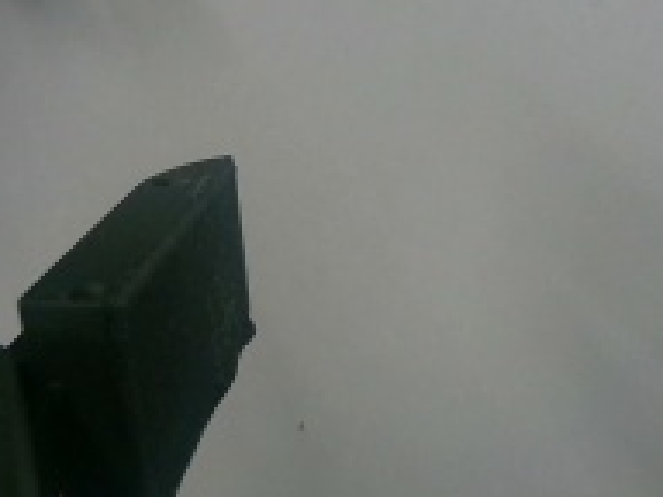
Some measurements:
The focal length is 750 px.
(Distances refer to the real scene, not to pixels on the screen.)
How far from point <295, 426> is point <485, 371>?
distance from point <485, 371> to point <295, 426> is roughly 4.8 centimetres
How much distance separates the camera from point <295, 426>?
The depth of point <295, 426> is 18.8 centimetres.
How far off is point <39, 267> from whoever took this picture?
In this image, the depth of point <39, 267> is roughly 23.8 centimetres.
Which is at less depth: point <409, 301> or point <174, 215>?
Checking point <409, 301> against point <174, 215>, the one with less depth is point <174, 215>.
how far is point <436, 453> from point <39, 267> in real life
As the crow flies, point <39, 267> to point <436, 453> is 13.4 centimetres.
